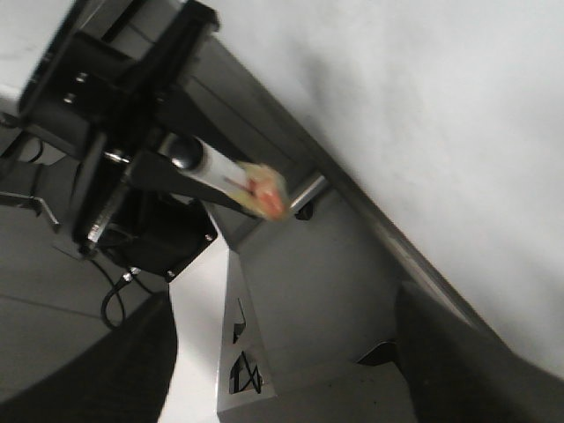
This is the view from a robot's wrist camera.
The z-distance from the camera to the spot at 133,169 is 21.6 centimeters.
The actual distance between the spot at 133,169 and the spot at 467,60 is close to 16.9 centimeters.
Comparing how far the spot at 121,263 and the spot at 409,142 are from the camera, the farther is the spot at 121,263.
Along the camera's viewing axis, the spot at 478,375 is 7.2 centimeters out.
